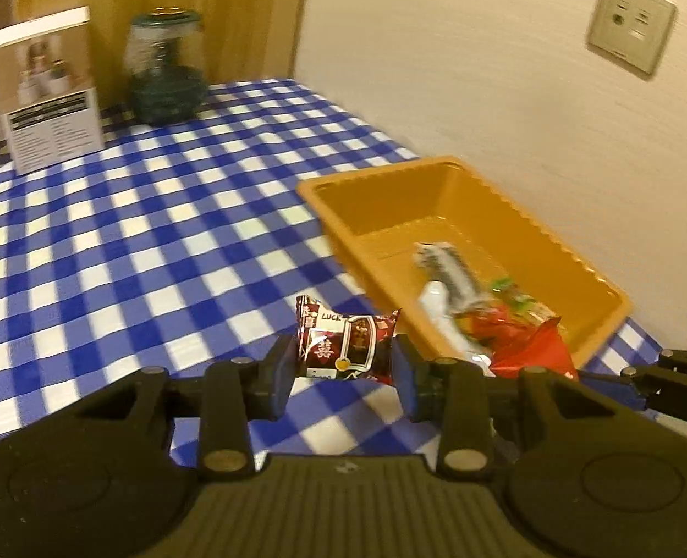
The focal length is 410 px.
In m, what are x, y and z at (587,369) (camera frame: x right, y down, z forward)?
(0.230, 0.090, 0.334)

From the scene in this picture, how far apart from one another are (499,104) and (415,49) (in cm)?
15.4

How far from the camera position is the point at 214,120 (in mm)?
559

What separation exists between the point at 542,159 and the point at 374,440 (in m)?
0.363

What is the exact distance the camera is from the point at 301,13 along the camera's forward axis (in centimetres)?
64.5

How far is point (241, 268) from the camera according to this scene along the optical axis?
363 mm

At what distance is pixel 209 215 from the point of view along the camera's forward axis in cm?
40.6

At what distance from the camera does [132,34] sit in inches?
16.73

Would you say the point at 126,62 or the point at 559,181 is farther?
the point at 126,62

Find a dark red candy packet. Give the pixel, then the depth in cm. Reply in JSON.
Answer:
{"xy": [346, 348], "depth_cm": 15.3}

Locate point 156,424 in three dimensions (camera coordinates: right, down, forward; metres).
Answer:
(-0.038, 0.030, 0.075)

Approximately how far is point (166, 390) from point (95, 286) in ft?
0.945

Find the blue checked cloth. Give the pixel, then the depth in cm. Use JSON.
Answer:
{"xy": [98, 248], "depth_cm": 34.7}

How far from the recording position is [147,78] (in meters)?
0.464

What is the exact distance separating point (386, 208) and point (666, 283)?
0.328 meters

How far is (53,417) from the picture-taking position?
2.50 inches

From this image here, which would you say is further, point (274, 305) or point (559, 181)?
point (559, 181)

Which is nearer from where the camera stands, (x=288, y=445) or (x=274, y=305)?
(x=288, y=445)

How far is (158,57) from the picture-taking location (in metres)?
0.448

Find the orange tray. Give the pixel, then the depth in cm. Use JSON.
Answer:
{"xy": [472, 204], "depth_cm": 43.6}
